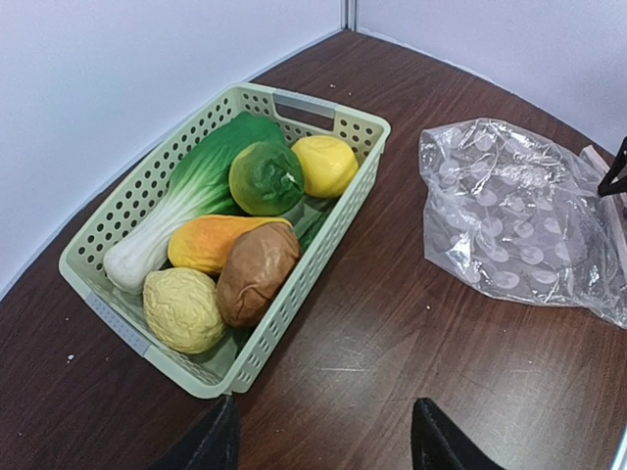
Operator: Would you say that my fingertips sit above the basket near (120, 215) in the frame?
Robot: no
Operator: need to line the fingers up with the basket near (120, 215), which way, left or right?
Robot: left
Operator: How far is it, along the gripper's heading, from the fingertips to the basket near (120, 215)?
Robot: 21.4 centimeters
